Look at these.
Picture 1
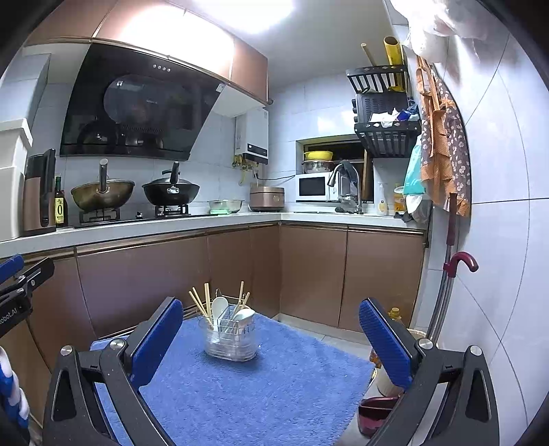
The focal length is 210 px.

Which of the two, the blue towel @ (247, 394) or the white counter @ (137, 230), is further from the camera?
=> The white counter is deeper.
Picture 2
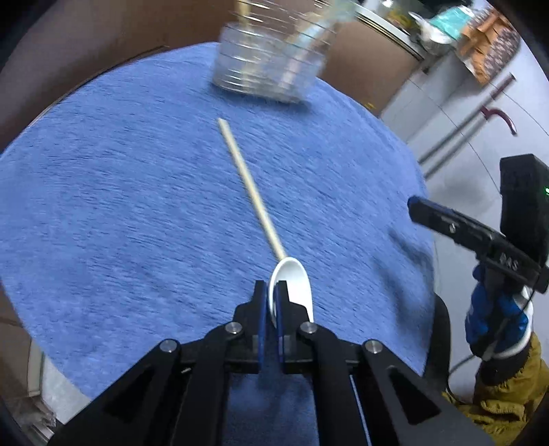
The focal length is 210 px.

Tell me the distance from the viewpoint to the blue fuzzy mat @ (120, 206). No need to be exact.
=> It's roughly 5in from the lens.
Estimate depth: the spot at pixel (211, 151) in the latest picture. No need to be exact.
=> Its depth is about 7in.
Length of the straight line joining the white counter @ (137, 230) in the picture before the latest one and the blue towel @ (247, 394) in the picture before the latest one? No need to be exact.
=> I get 24in.
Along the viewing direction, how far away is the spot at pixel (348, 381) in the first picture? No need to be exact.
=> That's 15in.
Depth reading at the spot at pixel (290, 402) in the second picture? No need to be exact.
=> Approximately 4in.
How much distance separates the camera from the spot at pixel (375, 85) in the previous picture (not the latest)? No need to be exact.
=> Close to 39in.
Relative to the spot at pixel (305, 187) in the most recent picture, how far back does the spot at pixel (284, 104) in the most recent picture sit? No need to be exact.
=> Depth difference is 3in.
